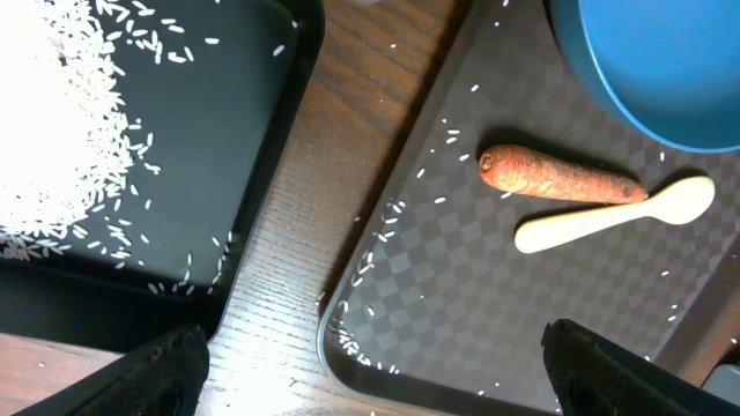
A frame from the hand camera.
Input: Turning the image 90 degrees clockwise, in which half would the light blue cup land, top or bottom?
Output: Bottom.
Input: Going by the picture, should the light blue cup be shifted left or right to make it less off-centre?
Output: Left.
